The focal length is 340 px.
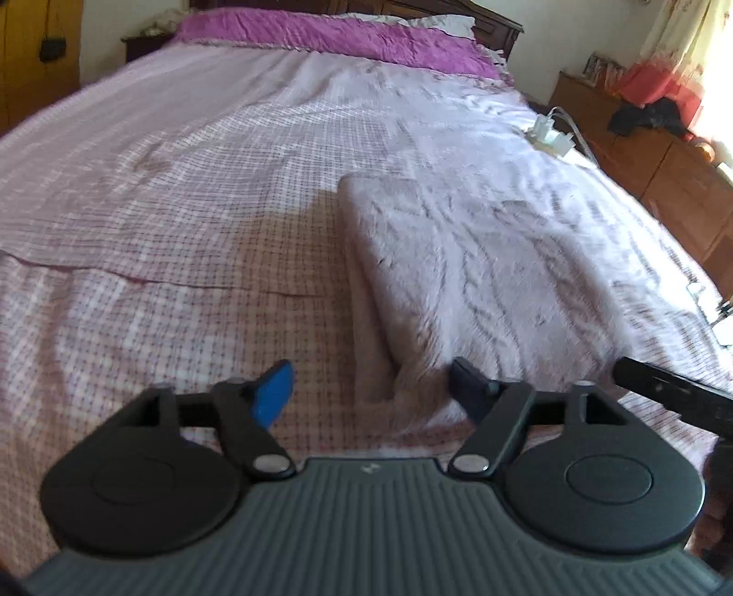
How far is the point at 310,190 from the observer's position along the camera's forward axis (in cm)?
32.0

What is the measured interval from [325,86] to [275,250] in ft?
1.947

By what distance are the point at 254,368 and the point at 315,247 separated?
116 millimetres

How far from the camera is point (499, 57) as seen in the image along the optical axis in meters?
1.649

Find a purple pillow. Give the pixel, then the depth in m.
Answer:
(330, 37), 1.206 m

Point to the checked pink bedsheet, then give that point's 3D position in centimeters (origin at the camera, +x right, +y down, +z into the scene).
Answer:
[161,220], at (-17.6, -5.1, 23.9)

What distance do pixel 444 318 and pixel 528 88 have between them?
262.0 centimetres

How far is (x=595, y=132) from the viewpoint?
1705 millimetres

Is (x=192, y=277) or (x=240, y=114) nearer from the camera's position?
(x=192, y=277)

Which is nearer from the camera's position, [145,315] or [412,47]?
[145,315]

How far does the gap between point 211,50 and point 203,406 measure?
139.0cm

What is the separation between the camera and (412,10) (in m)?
1.574

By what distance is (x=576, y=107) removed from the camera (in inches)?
73.24

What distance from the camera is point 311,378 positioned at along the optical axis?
0.614 ft

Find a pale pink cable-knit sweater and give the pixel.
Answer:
(485,270)

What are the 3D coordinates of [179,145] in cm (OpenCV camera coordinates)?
(-23.2, -16.4, 33.7)

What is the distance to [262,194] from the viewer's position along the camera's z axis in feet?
0.968

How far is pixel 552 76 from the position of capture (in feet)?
6.433

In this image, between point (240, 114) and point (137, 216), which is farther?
point (240, 114)

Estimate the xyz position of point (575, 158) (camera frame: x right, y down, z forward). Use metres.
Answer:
(0.649, -0.398, 0.903)
